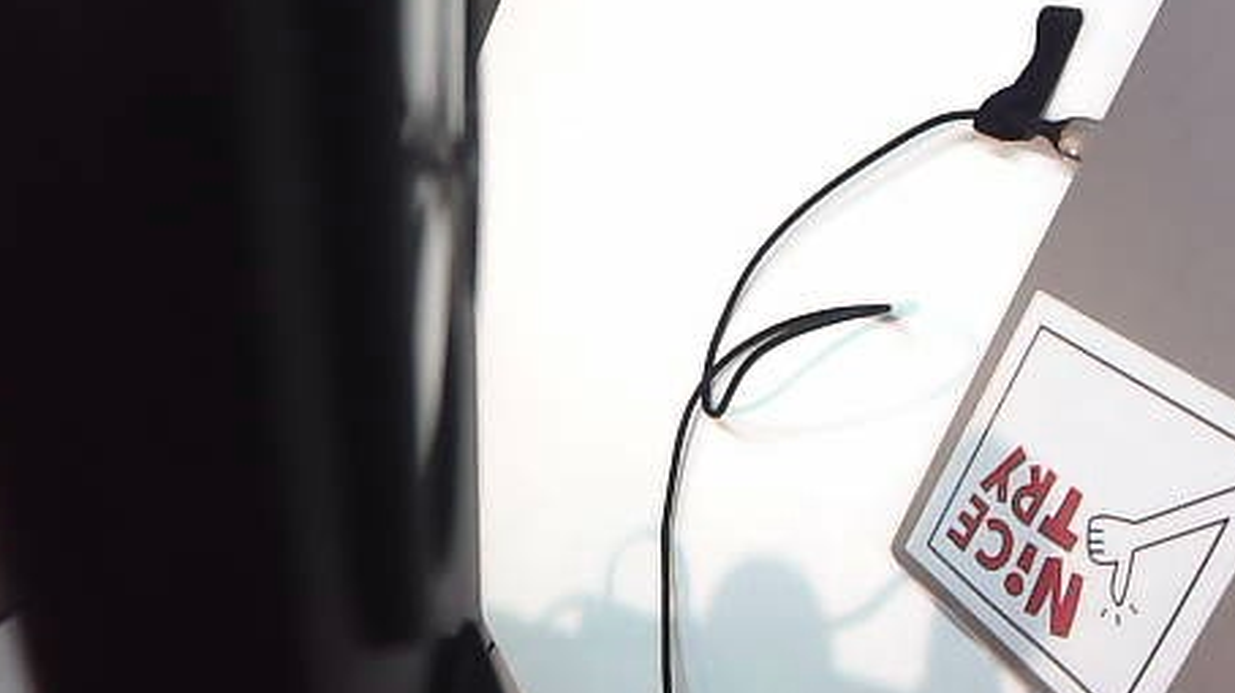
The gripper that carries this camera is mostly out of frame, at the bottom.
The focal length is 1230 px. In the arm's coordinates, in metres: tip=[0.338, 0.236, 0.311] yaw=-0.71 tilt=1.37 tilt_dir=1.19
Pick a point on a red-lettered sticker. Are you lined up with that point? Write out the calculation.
Red-lettered sticker: pixel (1092, 528)
Where the gripper would land, going straight down: below the picture
Error right in the picture ≈ -0.098 m
Error up in the picture ≈ 0.105 m
Picture right, in the arm's axes = (cos(yaw), sin(yaw)) = (cos(-0.71), sin(-0.71)) = (0.758, -0.652)
Picture up, in the arm's axes = (-sin(yaw), cos(yaw)) = (0.652, 0.758)
Move = error right × picture right + error up × picture up = -0.098 × (0.758, -0.652) + 0.105 × (0.652, 0.758) = (-0.006, 0.143) m
New position = tip + move = (0.338, 0.236) + (-0.006, 0.143) = (0.332, 0.379) m
Distance to move = √((-0.006)² + 0.143²) = 0.143 m
Lined up (within 0.02 m)? 0.143 ≥ 0.02, so no
